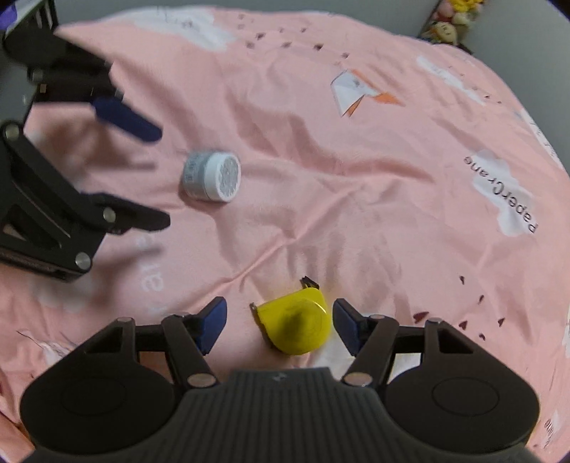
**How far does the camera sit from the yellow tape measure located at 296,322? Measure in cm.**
About 19.3cm.

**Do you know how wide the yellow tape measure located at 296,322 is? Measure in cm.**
About 5.2cm.

